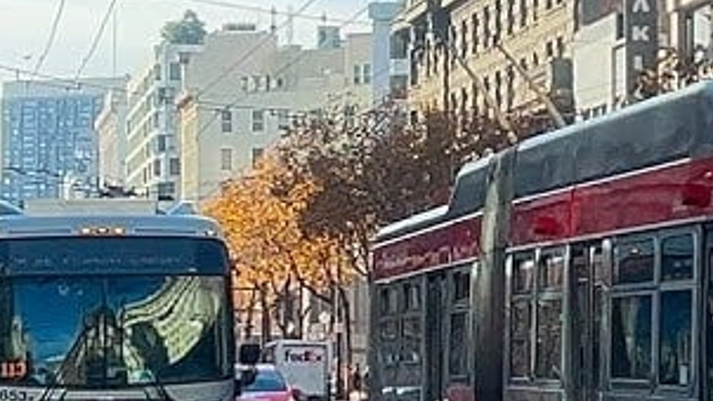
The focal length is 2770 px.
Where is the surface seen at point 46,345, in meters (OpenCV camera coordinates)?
(-2.84, 1.33, 25.55)

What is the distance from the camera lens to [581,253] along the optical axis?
20.5 m

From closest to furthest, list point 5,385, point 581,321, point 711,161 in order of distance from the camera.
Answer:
point 711,161
point 581,321
point 5,385

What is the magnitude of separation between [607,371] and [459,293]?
18.2 ft

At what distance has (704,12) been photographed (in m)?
70.5

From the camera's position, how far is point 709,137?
17.3 metres

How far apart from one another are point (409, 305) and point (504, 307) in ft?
15.1

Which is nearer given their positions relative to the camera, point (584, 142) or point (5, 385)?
point (584, 142)

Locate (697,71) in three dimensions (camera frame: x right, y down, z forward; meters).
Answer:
(6.76, -2.55, 54.71)

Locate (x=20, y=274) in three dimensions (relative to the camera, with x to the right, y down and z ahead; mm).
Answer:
(-3117, 690, 25850)

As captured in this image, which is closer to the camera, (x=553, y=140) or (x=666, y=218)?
(x=666, y=218)

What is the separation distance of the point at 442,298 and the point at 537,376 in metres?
4.13

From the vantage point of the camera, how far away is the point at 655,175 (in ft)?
60.8

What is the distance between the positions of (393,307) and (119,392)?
13.9 feet

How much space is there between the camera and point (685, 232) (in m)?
17.7

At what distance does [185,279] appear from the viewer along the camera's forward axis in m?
26.2

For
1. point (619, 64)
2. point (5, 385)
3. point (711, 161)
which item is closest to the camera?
point (711, 161)

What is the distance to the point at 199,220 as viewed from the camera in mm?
26814

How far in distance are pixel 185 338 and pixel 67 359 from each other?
3.69 ft

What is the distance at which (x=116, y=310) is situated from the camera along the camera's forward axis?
25.7 metres

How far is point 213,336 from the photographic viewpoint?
2598cm

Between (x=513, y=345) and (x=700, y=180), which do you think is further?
(x=513, y=345)

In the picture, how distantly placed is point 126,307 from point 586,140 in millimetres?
6392
